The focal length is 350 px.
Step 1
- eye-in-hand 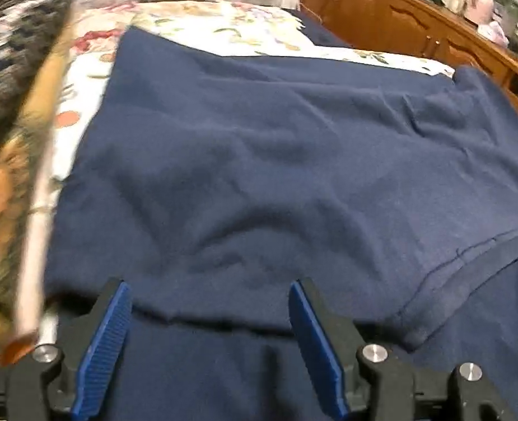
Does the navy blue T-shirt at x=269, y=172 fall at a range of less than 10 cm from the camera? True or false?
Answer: false
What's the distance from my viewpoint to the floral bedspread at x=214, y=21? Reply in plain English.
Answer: The picture puts the floral bedspread at x=214, y=21 at a depth of 111.4 cm.
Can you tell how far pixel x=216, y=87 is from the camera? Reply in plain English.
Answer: The range from the camera to pixel x=216, y=87 is 24.4 cm.
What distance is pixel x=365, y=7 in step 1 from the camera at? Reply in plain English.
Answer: From the look of it, pixel x=365, y=7 in step 1 is 158.6 cm from the camera.
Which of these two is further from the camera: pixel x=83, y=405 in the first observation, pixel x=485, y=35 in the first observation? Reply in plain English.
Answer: Checking pixel x=83, y=405 in the first observation against pixel x=485, y=35 in the first observation, the farther from the camera turns out to be pixel x=485, y=35 in the first observation.
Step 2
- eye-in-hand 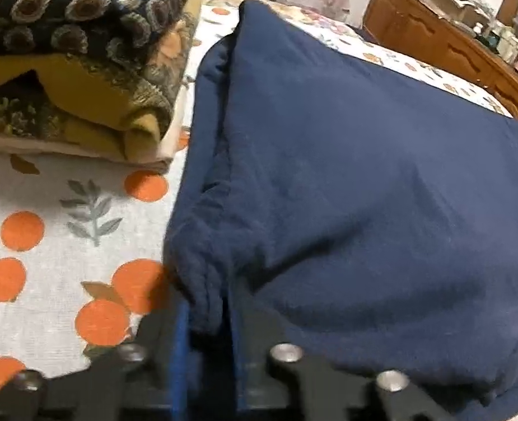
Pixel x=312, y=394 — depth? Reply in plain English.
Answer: Looking through the camera, pixel x=312, y=394 is about 6.5 cm away.
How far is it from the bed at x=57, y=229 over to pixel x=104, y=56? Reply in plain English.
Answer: The segment joining the bed at x=57, y=229 and pixel x=104, y=56 has a length of 7.4 cm.
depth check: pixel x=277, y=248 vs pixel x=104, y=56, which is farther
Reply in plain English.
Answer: Comparing how far pixel x=277, y=248 and pixel x=104, y=56 are from the camera, the farther is pixel x=277, y=248.
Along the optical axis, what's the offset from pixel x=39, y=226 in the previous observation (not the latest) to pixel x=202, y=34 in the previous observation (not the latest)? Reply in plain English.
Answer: Pixel x=202, y=34 in the previous observation (not the latest) is farther from the camera than pixel x=39, y=226 in the previous observation (not the latest) by 87.8 cm.
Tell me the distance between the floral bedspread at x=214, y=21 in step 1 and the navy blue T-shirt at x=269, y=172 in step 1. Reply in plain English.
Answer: Measured point to point, the floral bedspread at x=214, y=21 in step 1 and the navy blue T-shirt at x=269, y=172 in step 1 are 114.5 cm apart.
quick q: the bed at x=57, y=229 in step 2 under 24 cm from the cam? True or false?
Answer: true
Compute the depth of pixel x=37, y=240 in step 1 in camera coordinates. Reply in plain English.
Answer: In camera coordinates, pixel x=37, y=240 in step 1 has a depth of 13.8 cm.
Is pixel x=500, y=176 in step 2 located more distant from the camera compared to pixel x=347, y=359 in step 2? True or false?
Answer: true
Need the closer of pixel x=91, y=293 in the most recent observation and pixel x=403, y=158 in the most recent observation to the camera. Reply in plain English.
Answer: Between pixel x=403, y=158 in the most recent observation and pixel x=91, y=293 in the most recent observation, the nearer to the camera turns out to be pixel x=91, y=293 in the most recent observation.
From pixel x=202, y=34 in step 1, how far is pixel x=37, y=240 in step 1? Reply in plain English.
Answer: As the crow flies, pixel x=202, y=34 in step 1 to pixel x=37, y=240 in step 1 is 106.7 cm.
